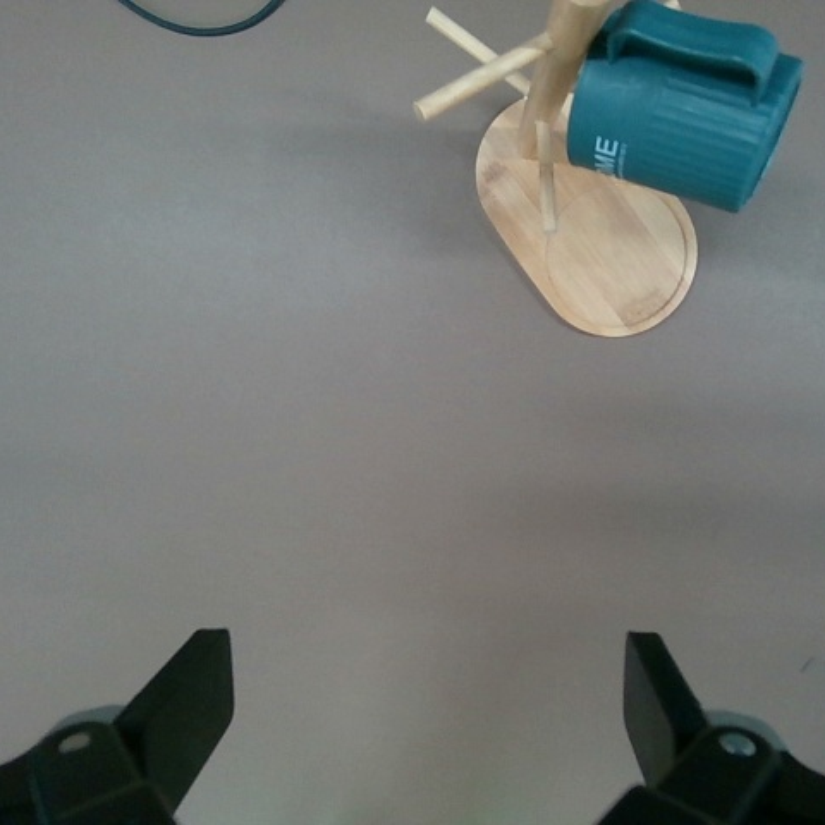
### For this image, determine the depth of the cup seen at (679, 126). Give it in cm. A rough figure will do. Leave out the unit.
32

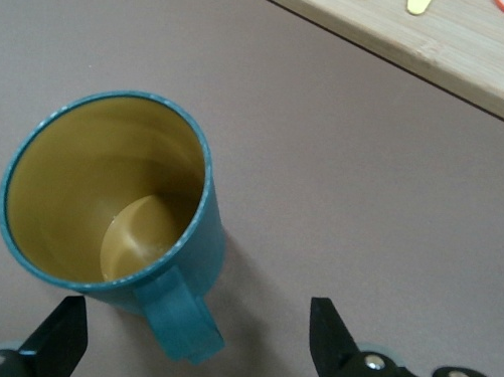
### For this image, determine the depth of the cup. Give it in cm. A rough figure will do. Leave out the unit.
23

